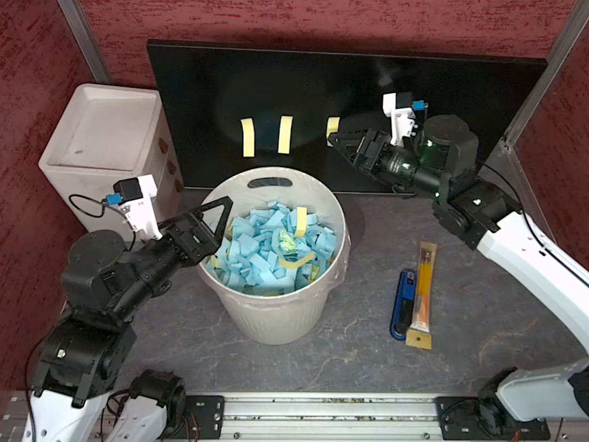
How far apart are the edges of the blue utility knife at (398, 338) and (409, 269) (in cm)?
15.0
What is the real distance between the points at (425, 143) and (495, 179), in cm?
72.2
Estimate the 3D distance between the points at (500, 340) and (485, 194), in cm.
49.3
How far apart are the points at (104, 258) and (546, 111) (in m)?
1.15
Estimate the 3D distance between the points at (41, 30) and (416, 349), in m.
1.05
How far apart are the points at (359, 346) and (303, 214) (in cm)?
31.8
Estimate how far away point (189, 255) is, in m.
0.53
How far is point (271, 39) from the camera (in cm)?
99.9
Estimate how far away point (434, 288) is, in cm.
91.7
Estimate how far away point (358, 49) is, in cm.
103.1
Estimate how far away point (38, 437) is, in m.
0.40
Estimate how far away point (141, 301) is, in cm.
50.4
